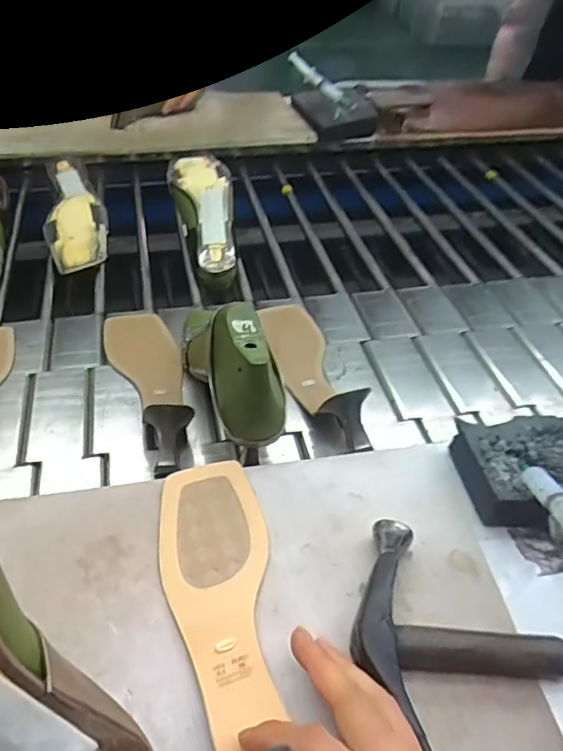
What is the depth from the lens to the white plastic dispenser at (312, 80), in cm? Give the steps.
Opposite edges: (288, 56), (342, 101)
Actual span across the line of sight ≈ 13.4 cm
Span in the image = √((342 − 288)² + (101 − 56)²) = 70 px
Focal length ≈ 560 px
Depth = focal length × actual span / span in the image = 560 × 13.4 / 70 = 107.2 cm
